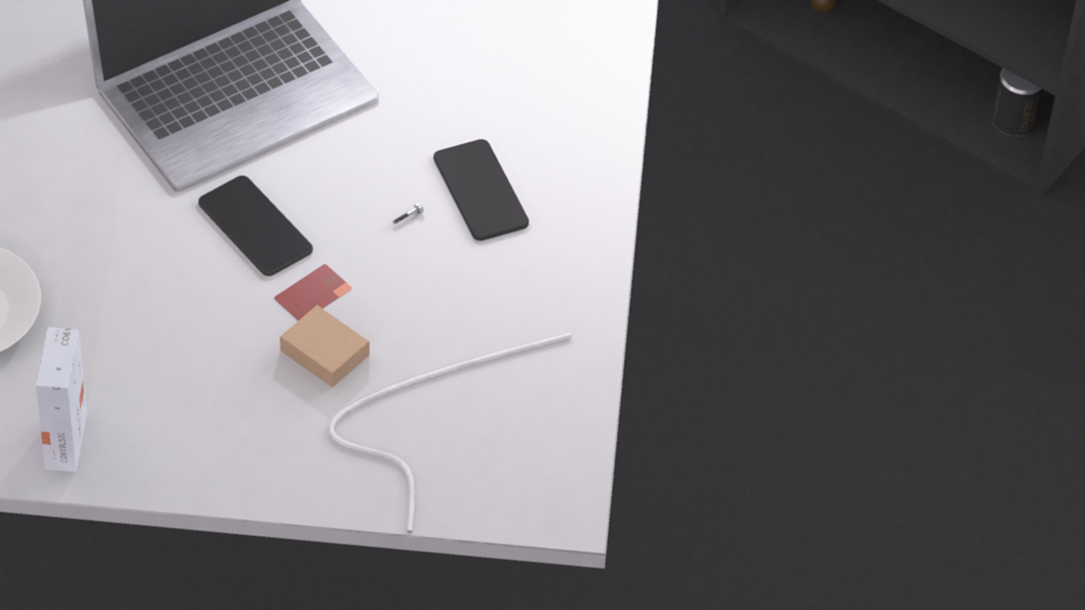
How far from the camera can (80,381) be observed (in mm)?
4377

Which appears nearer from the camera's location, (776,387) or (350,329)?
(350,329)

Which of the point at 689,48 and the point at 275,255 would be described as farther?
the point at 689,48

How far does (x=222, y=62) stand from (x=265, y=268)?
35.8 centimetres

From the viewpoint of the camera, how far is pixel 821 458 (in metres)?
5.583

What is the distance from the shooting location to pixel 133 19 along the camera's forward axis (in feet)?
15.572

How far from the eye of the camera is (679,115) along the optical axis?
6.020 meters

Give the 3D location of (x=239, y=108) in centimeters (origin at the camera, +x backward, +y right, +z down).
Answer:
(-477.3, -39.6, -25.8)

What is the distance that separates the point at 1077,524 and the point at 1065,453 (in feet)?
0.441

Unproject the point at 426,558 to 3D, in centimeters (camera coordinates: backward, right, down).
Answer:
(-543.7, -17.2, 37.8)

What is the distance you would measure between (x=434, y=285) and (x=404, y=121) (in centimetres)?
28.2

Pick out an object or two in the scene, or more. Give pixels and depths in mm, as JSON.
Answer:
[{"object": "phone", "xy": [255, 225], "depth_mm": 4652}, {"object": "box", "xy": [325, 346], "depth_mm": 4505}]

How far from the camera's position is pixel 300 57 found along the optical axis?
4.834 meters

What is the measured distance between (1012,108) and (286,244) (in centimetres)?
172.4

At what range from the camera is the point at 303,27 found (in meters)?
4.869

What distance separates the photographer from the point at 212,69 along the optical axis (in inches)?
189.53

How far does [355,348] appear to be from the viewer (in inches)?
177.34
